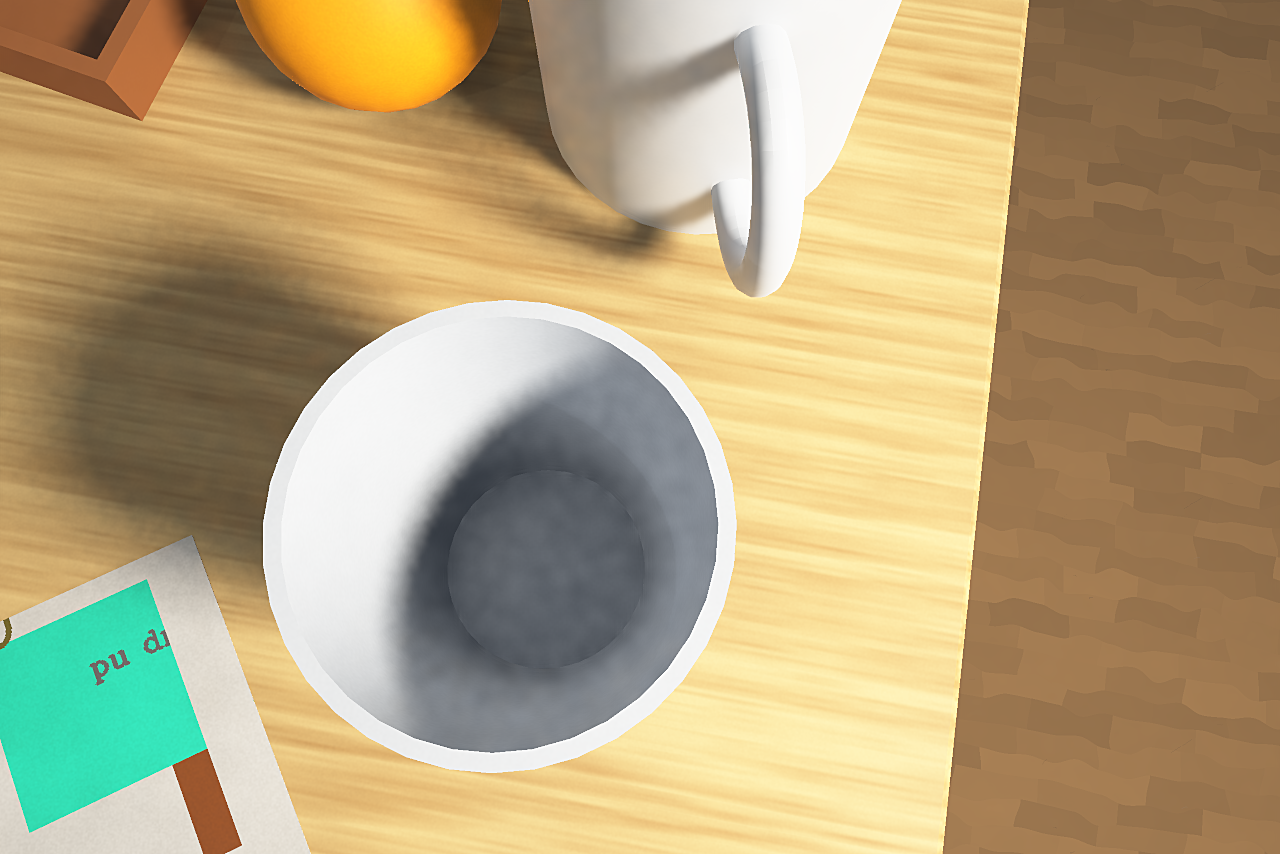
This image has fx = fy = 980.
(1) Which sits closer to the camera, the mug at pixel (687,115) or the cup at pixel (499,536), in this frame?
Solution: mug
(2) Which sits closer to the camera, pixel (201,694) or pixel (571,381), in this frame?
Solution: pixel (571,381)
(3) Which sits closer to the camera, pixel (80,609) or pixel (677,640), in this frame?
Solution: pixel (677,640)
